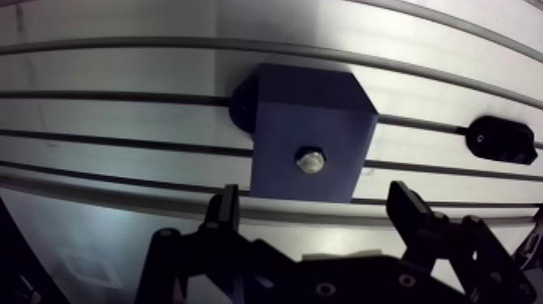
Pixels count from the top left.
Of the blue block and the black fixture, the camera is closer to the blue block.
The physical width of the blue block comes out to 7 cm.
